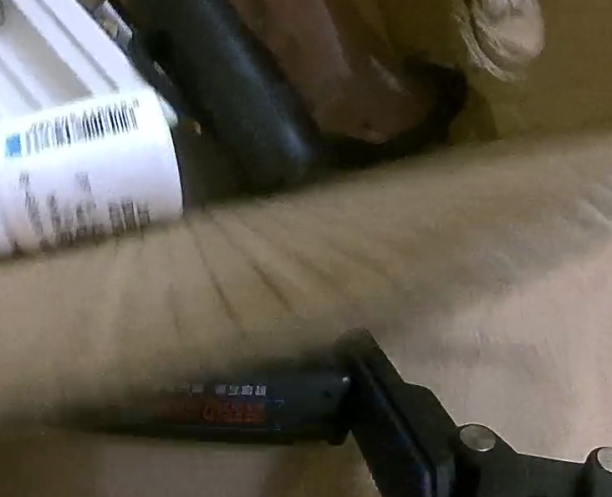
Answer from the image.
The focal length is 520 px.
Operator: ok so the surface at 397,343 and the surface at 38,12, which one is further away from the camera in this shot
Answer in a sentence.
Robot: The farther one is the surface at 397,343.
Operator: Estimate the distance that separates the surface at 38,12 and the surface at 372,437. Tell me briefly.
Robot: About 12.6 centimetres, straight-line.
Operator: What's the depth to the surface at 0,195? Answer in a sentence.
Robot: The depth is 8.6 centimetres.
Operator: So which is further, the surface at 497,296 or the surface at 574,85? Answer in a sentence.
Robot: That's the surface at 497,296.
Operator: How far are the surface at 0,195 and the surface at 497,296 from each other? Tell me briefly.
Robot: Around 13.1 centimetres.
Operator: Judging by depth only, is the surface at 372,437 nearer to the viewer than the surface at 238,469? Answer yes or no.
Robot: Yes
Operator: how far away is the surface at 238,469 from the surface at 397,343
Tell me briefly.
Robot: ~5.2 centimetres
